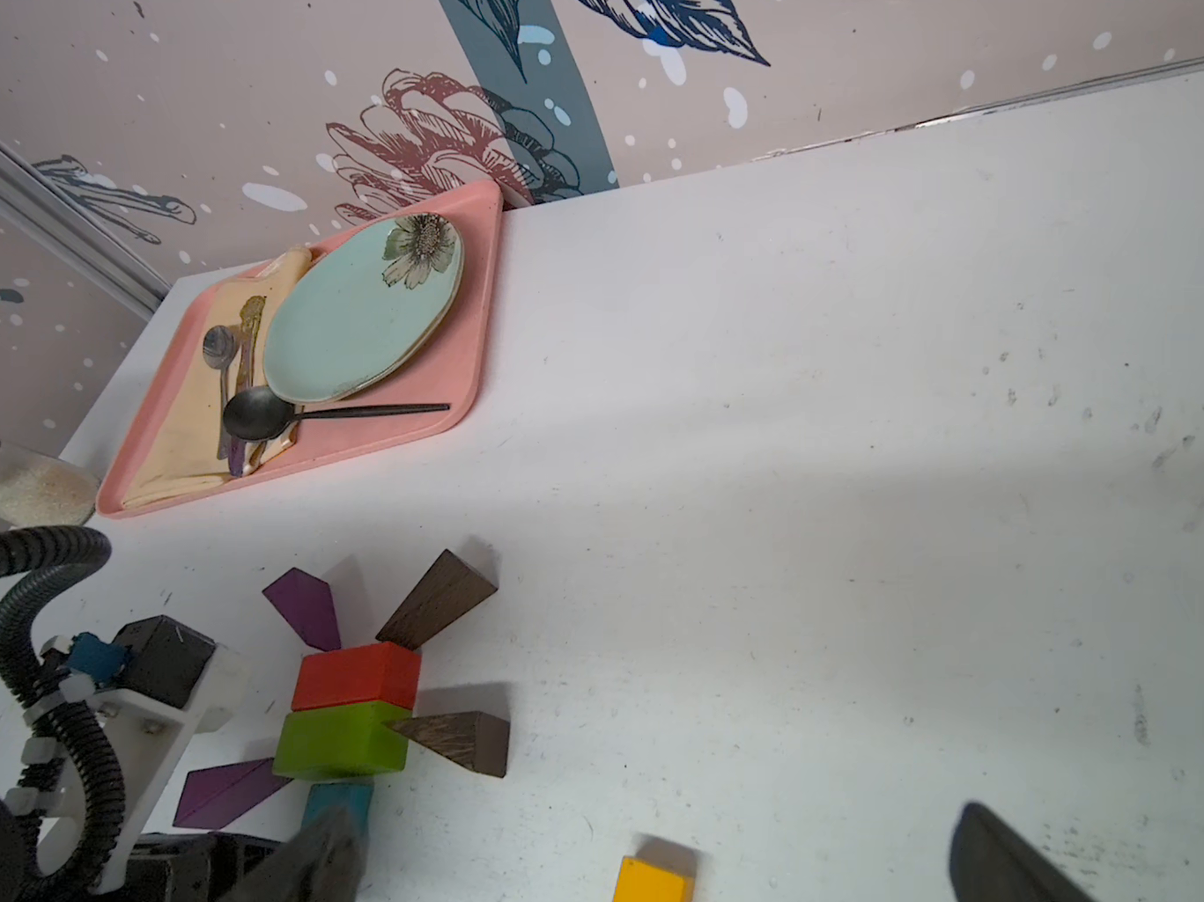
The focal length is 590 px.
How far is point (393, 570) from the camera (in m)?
0.388
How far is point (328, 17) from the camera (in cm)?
46.1
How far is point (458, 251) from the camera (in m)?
0.485
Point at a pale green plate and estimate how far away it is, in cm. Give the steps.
Pixel: (357, 320)
Edge pixels: (278, 393), (452, 226)
Apparent size = sqrt((452 - 278)^2 + (393 - 226)^2) = 241 px
True size: about 19.5 cm
Depth = focal length * true size / apparent size = 590 * 19.5 / 241 = 47.7 cm
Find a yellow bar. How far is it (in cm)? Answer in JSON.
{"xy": [651, 900], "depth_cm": 24.2}
